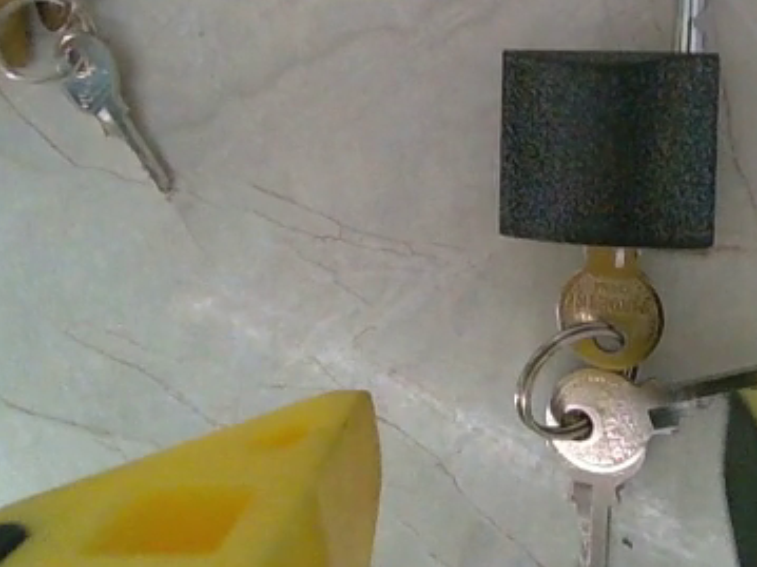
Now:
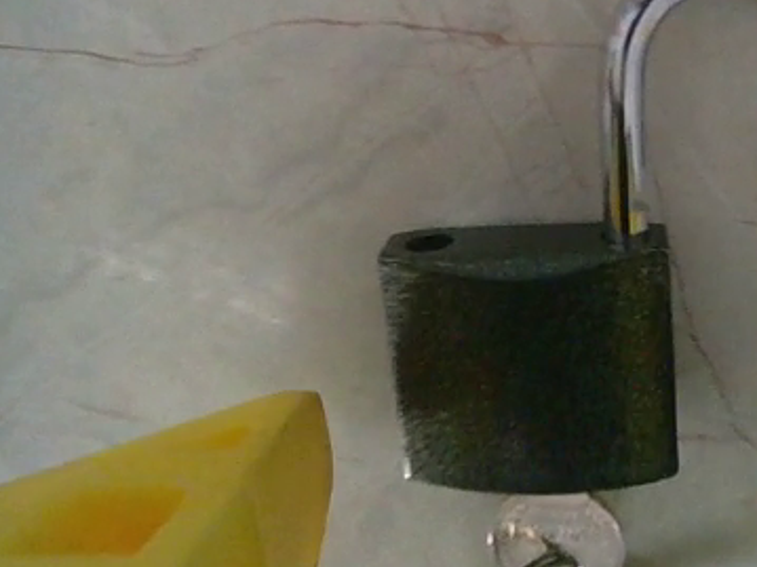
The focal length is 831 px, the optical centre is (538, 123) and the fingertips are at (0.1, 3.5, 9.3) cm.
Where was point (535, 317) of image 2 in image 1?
[612, 95]
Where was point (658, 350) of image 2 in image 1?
[705, 136]
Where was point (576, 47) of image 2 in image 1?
out of view
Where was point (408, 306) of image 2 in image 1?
[520, 87]
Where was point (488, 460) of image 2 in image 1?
[565, 213]
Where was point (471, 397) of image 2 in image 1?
[558, 160]
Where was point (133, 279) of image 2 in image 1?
[313, 84]
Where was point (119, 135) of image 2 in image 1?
out of view
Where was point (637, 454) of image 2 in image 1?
[682, 220]
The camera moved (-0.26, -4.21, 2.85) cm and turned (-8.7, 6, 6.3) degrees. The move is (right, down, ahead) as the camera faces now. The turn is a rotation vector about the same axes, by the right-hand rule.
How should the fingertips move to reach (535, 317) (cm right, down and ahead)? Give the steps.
In image 1: (612, 95)
Lens distortion: small
With the camera's turn undone = (612, 95) rotated by (8.7, -6, -6.3) degrees = (515, -36)
Disparity in y = -36 - 317 = -353 px
Pixels from centre = -36 - 123 = -159 px
Depth = (focal length · move down - pixels from centre · move ahead) / disparity = (831 · (-4.21) - (-159) · 2.85) / (-353) = (-3498.51 - (-453.15)) / (-353) = -3045.36 / (-353) = 8.6 cm
Right of the camera = (x - centre x) · depth / focal length = (535 - 538) · 8.6 / 831 = 0.0 cm
Down from the camera = (y - centre y) · depth / focal length = (317 - 123) · 8.6 / 831 = 2.0 cm
From the fingertips = (right, down, depth) - fingertips = (0.0, 2.0, 8.6) - (0.1, 3.5, 9.3) = (-0.1, -1.5, -0.7) cm
If I closed now, would that point be between the fingertips? maybe
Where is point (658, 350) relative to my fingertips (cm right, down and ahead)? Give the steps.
In image 1: (705, 136)
Lens distortion: small
With the camera's turn undone = (705, 136) rotated by (8.7, -6, -6.3) degrees = (611, -4)
Disparity in y = -4 - 350 = -354 px
Pixels from centre = -4 - 123 = -127 px
Depth = (focal length · move down - pixels from centre · move ahead) / disparity = (831 · (-4.21) - (-127) · 2.85) / (-354) = (-3498.51 - (-361.95)) / (-354) = -3136.56 / (-354) = 8.9 cm
Right of the camera = (x - centre x) · depth / focal length = (658 - 538) · 8.9 / 831 = 1.3 cm
Down from the camera = (y - centre y) · depth / focal length = (350 - 123) · 8.9 / 831 = 2.4 cm
From the fingertips = (right, down, depth) - fingertips = (1.3, 2.4, 8.9) - (0.1, 3.5, 9.3) = (1.2, -1.1, -0.4) cm
If I closed now, would that point be between the fingertips? maybe
